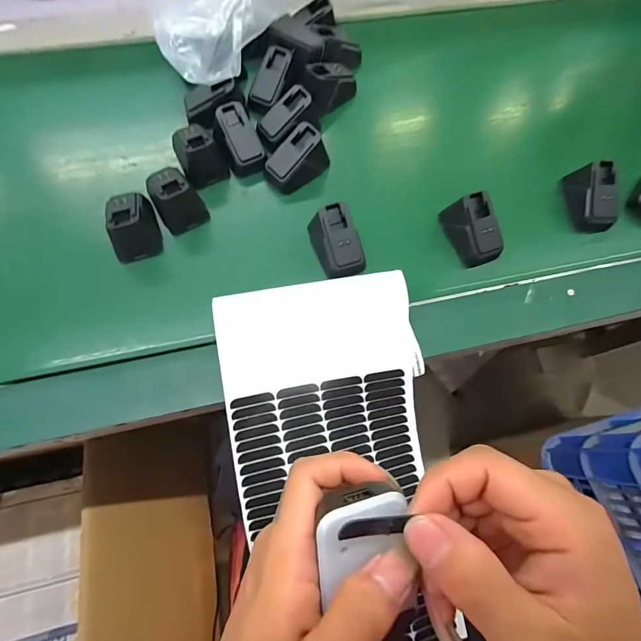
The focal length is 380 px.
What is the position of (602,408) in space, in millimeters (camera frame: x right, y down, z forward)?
(765, 237, 1039)

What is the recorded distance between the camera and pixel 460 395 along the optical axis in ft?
3.433

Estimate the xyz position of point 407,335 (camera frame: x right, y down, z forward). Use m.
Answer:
(0.079, 0.013, 0.346)

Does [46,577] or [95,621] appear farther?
[46,577]

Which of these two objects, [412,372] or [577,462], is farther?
[577,462]

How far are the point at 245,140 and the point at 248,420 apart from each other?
0.285m

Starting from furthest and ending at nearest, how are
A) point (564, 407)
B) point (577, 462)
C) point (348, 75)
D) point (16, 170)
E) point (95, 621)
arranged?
point (16, 170), point (564, 407), point (577, 462), point (95, 621), point (348, 75)

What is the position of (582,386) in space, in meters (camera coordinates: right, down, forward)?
(0.734, 0.184, 1.073)

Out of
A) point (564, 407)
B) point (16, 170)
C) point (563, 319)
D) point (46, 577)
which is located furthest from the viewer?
point (16, 170)

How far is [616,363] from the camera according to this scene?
1.096 metres

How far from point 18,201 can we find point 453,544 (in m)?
2.226

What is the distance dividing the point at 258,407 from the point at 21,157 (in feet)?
6.434

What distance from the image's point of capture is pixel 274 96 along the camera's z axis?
0.420 meters

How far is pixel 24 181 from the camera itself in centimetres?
166.6

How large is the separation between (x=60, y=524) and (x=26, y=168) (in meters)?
1.689

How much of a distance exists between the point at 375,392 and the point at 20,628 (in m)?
0.717

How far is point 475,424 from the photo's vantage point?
103.3cm

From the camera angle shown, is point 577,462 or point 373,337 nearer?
point 373,337

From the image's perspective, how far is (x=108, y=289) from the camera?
210.4 centimetres

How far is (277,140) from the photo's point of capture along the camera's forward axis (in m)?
0.408

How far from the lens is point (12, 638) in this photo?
600mm

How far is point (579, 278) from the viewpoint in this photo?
1.233ft

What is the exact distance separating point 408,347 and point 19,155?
2017mm
